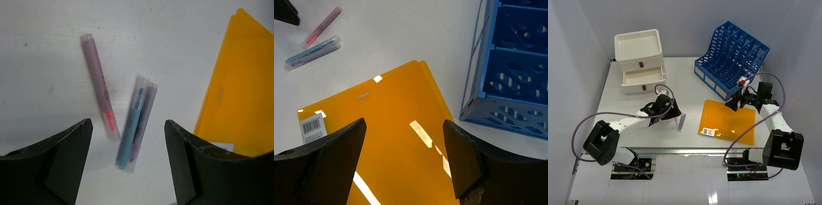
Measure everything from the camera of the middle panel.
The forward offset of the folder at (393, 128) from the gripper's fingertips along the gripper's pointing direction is 6.4 centimeters.
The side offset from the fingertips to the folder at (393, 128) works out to 2.2 centimeters to the left.
